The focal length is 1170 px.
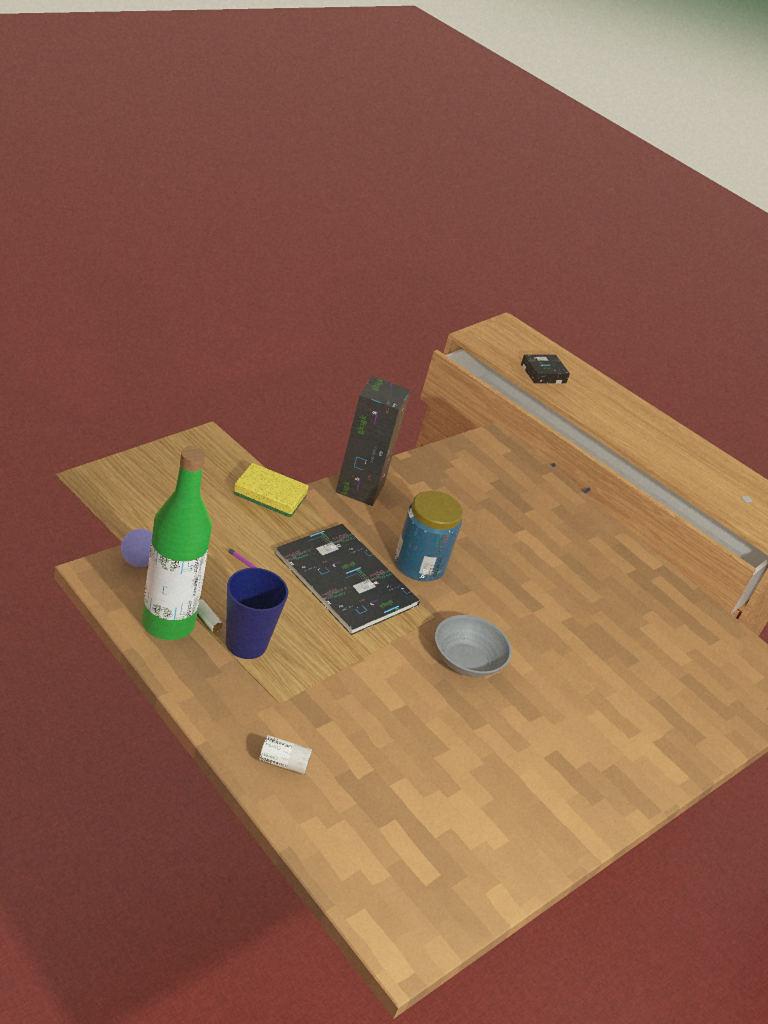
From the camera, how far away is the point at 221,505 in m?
1.880

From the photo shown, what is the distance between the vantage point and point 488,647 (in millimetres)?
1750

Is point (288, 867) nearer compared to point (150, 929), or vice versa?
point (288, 867)

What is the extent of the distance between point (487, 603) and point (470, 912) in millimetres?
553

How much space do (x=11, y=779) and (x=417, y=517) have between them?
1162 mm

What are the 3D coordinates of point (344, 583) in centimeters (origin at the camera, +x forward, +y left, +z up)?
(178.4, 6.0, -10.9)

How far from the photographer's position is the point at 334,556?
5.992 feet

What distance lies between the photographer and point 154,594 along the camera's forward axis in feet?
5.212

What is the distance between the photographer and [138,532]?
1705 millimetres

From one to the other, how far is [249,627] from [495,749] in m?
0.378

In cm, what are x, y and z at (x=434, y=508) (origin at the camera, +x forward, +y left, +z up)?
(179.3, -7.7, 0.5)

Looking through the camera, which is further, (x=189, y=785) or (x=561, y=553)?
(x=189, y=785)

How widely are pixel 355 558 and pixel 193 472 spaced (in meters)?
0.424

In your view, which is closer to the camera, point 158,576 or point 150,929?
point 158,576

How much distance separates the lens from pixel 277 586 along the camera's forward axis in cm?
162.5

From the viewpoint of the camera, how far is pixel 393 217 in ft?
15.954

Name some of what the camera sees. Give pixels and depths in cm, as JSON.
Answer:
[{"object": "bowl", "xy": [472, 645], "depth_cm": 175.6}, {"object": "cup", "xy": [248, 622], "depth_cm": 158.0}]

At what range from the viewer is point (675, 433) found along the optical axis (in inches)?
100.93
